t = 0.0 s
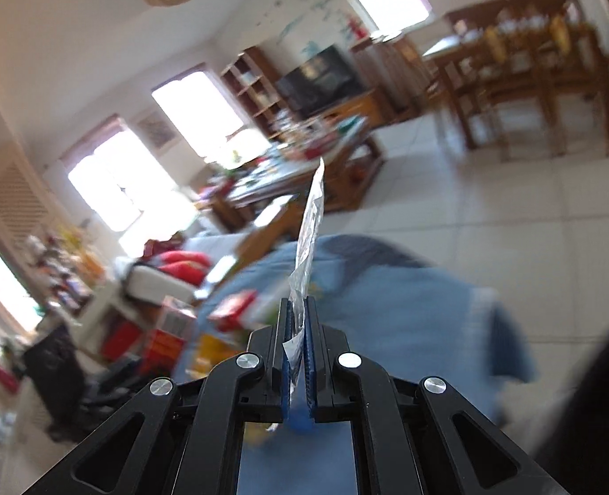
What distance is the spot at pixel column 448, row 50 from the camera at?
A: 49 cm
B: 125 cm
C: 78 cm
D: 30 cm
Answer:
B
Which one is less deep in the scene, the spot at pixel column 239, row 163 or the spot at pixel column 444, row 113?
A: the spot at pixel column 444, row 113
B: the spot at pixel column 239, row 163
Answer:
A
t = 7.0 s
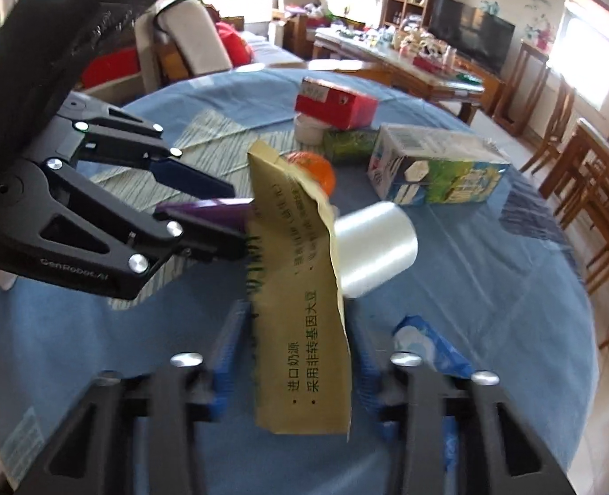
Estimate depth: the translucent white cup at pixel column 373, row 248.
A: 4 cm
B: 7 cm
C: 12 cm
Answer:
C
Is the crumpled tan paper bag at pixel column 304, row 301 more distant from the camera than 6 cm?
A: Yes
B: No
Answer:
A
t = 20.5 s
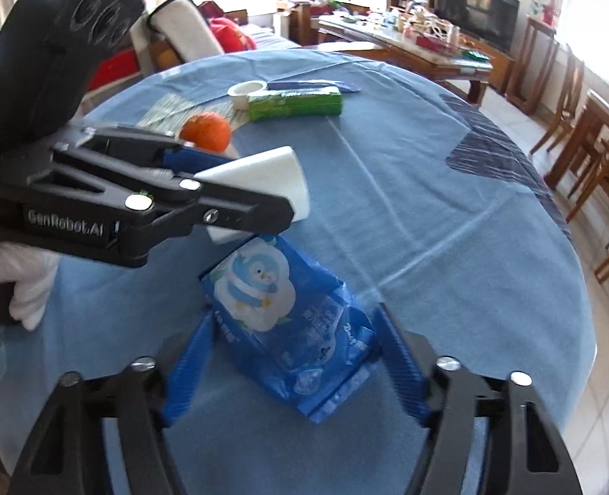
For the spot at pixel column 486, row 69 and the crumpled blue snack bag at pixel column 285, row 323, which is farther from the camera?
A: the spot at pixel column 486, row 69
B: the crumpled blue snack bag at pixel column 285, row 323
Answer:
A
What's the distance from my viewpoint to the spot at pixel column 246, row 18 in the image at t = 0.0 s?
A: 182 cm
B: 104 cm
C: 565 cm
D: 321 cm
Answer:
D
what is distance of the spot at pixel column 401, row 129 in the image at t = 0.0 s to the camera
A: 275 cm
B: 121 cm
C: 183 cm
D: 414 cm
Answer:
A
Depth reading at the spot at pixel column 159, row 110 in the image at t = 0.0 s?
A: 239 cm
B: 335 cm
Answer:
B
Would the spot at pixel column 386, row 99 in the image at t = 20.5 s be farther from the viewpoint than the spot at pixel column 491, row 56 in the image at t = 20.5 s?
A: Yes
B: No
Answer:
B
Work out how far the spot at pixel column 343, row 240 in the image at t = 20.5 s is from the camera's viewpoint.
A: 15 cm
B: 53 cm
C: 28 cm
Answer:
A
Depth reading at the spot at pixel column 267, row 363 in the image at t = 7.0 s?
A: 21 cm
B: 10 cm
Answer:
B
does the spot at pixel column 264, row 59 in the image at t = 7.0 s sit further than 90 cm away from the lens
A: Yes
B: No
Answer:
A
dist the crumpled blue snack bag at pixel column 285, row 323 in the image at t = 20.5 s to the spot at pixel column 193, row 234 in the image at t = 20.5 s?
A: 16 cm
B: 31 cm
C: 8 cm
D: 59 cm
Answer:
C
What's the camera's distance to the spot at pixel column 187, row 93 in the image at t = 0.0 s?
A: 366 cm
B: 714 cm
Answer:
A
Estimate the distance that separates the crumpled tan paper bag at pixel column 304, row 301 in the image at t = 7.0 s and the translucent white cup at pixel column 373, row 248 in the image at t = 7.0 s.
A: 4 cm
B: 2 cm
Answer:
A
